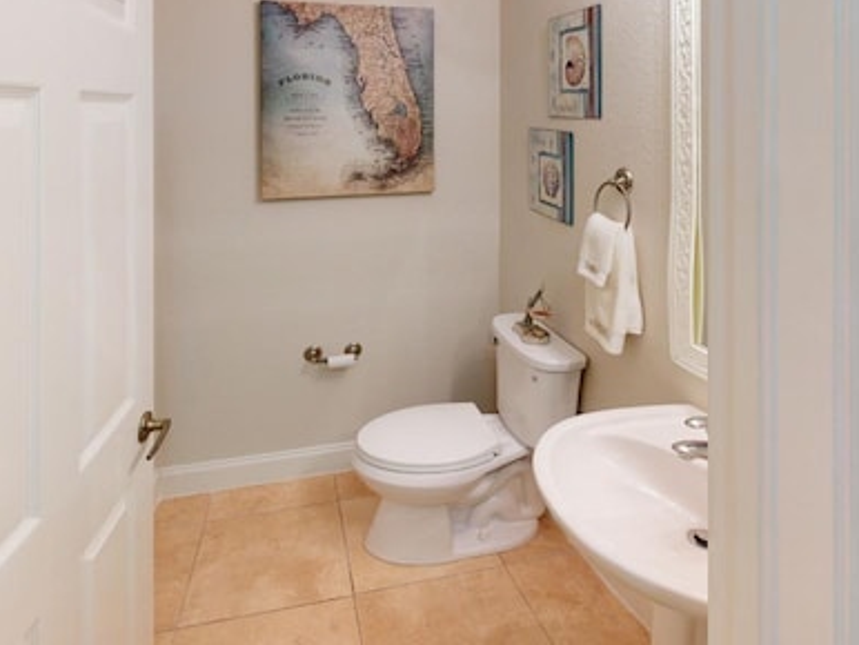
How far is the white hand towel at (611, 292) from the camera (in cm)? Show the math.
Opposite edges: (603, 214), (617, 355)
True size ≈ 37.3 cm
Size in the image = √((617 - 603)² + (355 - 214)²) = 142 px
Focal length ≈ 640 px
Distance = focal length × true size / size in the image = 640 × 37.3 / 142 = 168.1 cm
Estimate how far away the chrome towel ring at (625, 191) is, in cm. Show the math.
Opposite edges: (625, 167), (626, 228)
True size ≈ 16.7 cm
Size in the image = √((626 - 625)² + (228 - 167)²) = 61 px
Distance = focal length × true size / size in the image = 640 × 16.7 / 61 = 175.2 cm
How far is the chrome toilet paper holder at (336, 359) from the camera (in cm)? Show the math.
Opposite edges: (302, 356), (362, 352)
True size ≈ 24.3 cm
Size in the image = √((362 - 302)² + (356 - 352)²) = 60 px
Distance = focal length × true size / size in the image = 640 × 24.3 / 60 = 259.2 cm
